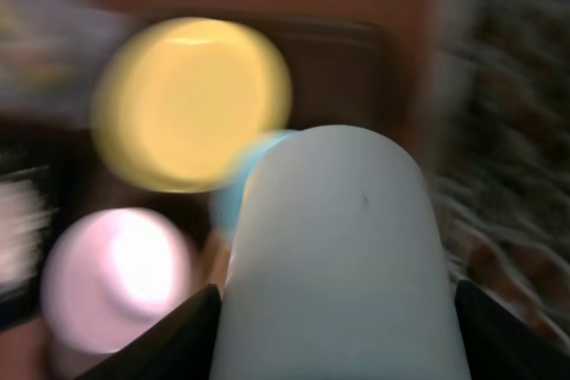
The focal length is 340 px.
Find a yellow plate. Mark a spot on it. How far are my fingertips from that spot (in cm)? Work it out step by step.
Where the fingertips would meet: at (330, 314), depth: about 9.5 cm
Yellow plate: at (192, 94), depth: about 36.2 cm
Forward = object depth - fingertip depth = 36.2 - 9.5 = 26.7 cm
Right of the fingertips: about -14.7 cm
Down from the fingertips: about -13.5 cm
Straight-line distance = sqrt(forward^2 + right^2 + down^2) = sqrt(26.7^2 + (-14.7)^2 + (-13.5)^2) = 33.3 cm
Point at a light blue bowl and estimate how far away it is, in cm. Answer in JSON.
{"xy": [227, 196], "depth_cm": 29.0}
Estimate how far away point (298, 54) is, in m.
0.358
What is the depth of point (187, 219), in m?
0.341
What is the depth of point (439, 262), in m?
0.088
